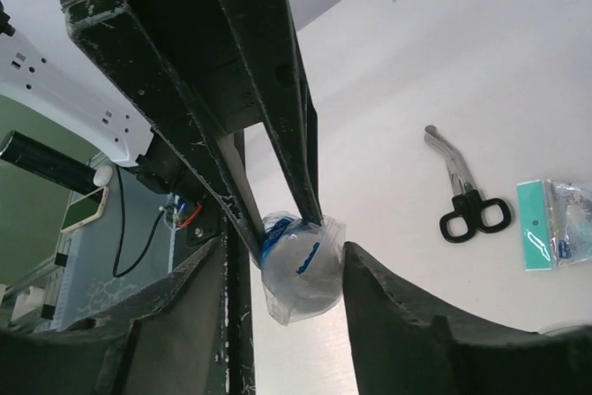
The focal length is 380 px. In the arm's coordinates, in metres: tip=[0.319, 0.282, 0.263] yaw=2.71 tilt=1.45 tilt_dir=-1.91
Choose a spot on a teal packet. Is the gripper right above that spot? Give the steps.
Teal packet: pixel (587, 221)
Where the gripper would land: (280, 249)
Error right in the picture ≈ 0.115 m
Error up in the picture ≈ 0.075 m
Picture right, in the arm's axes = (cos(yaw), sin(yaw)) = (cos(2.71), sin(2.71)) = (-0.908, 0.418)
Picture up, in the arm's axes = (-sin(yaw), cos(yaw)) = (-0.418, -0.908)
Move = error right * picture right + error up * picture up = 0.115 * (-0.908, 0.418) + 0.075 * (-0.418, -0.908) = (-0.136, -0.020) m
Target = tip + move = (0.319, 0.282) + (-0.136, -0.020) = (0.183, 0.262) m
Length of the move = sqrt((-0.136)^2 + (-0.020)^2) = 0.137 m
Lined up (within 0.02 m)? 0.137 >= 0.02, so no
